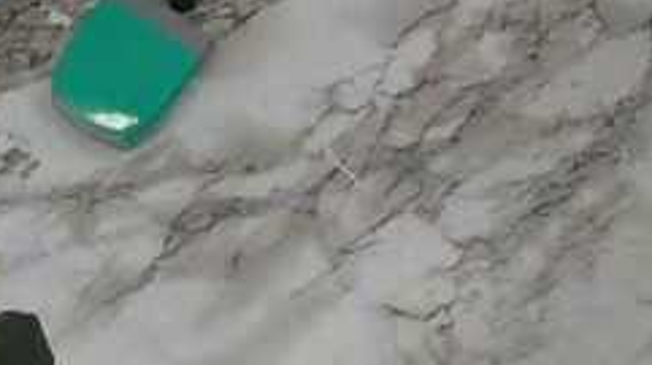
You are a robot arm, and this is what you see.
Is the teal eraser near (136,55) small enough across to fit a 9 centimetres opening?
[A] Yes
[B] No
[A] Yes
